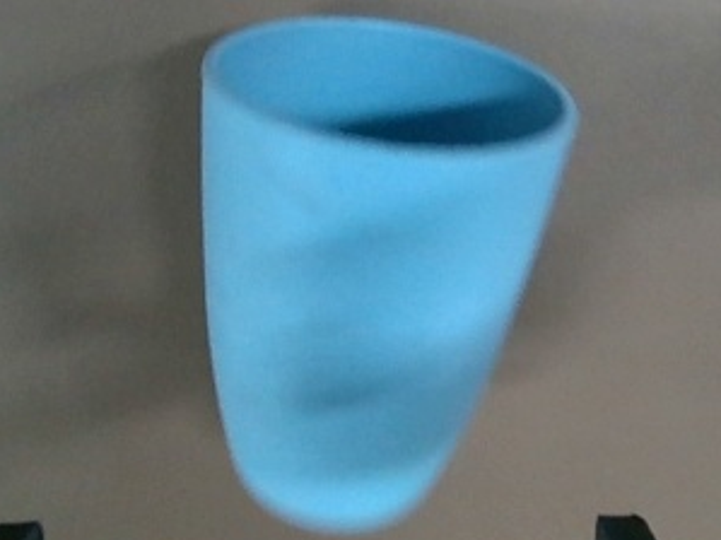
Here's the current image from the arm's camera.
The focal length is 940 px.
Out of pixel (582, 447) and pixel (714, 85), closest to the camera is pixel (714, 85).
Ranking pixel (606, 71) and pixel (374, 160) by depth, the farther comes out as pixel (606, 71).
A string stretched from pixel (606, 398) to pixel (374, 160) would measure 13.9 cm.
